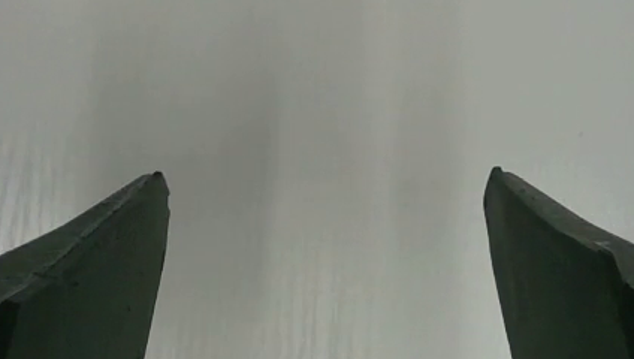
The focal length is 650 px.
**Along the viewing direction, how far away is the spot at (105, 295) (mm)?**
109 mm

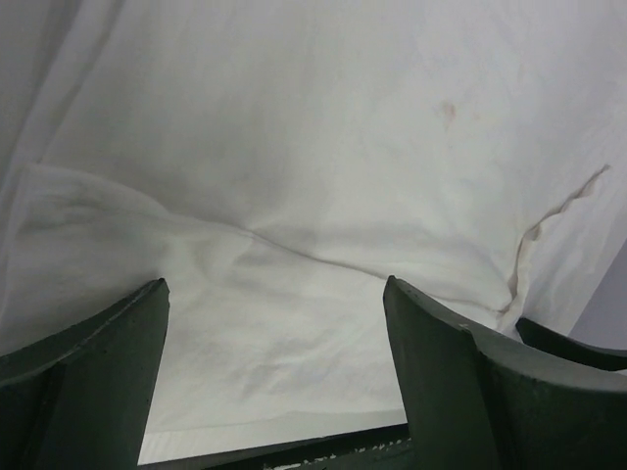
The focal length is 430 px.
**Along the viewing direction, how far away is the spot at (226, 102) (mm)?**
141 mm

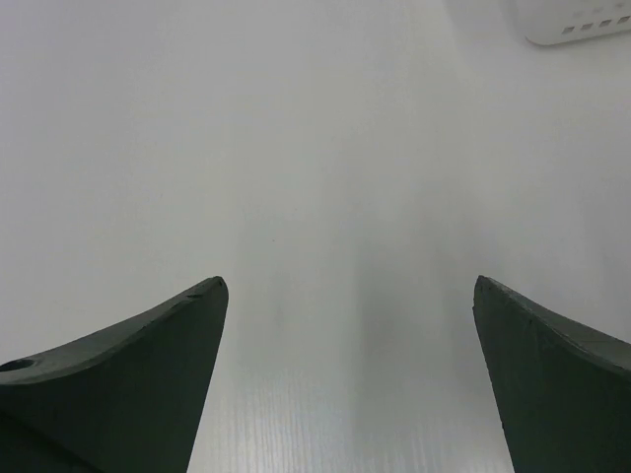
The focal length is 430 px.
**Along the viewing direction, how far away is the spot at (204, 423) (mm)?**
230 mm

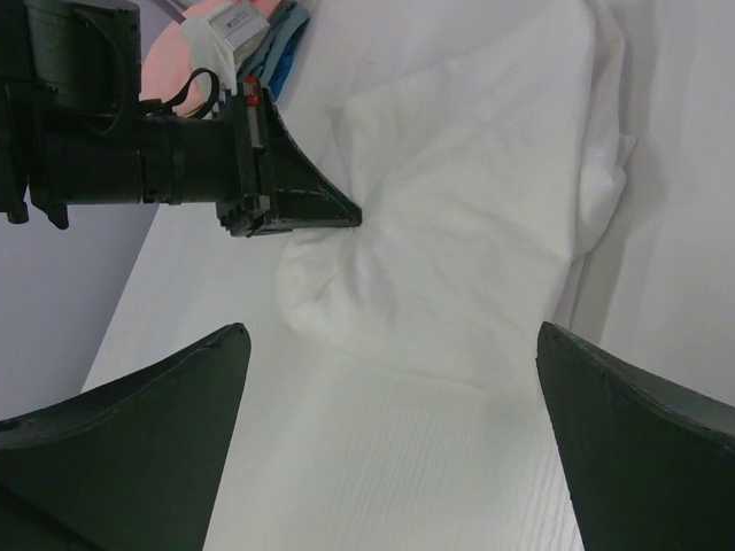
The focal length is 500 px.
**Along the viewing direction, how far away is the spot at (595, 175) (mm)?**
267 mm

